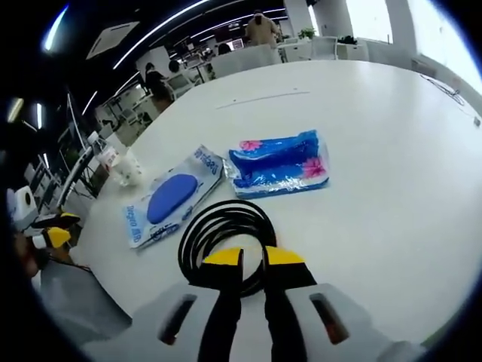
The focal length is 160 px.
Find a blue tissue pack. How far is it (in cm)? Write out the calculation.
Position in the image: (276, 166)
Edges: (225, 173), (327, 157)
Span in the image = √((327 - 225)² + (173 - 157)²) = 103 px
Real span ≈ 14.1 cm
Depth = focal length · real span / span in the image = 160 · 14.1 / 103 = 21.9 cm
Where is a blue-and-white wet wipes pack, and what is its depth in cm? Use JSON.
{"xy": [203, 165], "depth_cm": 25.5}
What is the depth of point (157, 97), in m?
2.983
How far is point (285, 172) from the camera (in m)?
0.205
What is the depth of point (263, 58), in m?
0.884
